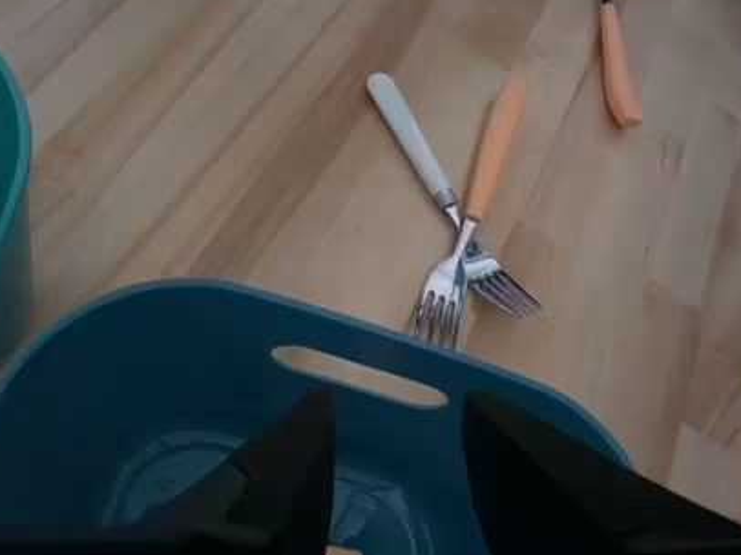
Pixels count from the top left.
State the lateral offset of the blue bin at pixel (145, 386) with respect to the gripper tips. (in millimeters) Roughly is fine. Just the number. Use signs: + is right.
-83
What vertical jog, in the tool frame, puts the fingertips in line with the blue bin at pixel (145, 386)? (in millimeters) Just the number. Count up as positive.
-37
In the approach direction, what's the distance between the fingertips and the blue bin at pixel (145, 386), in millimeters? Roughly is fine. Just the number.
87
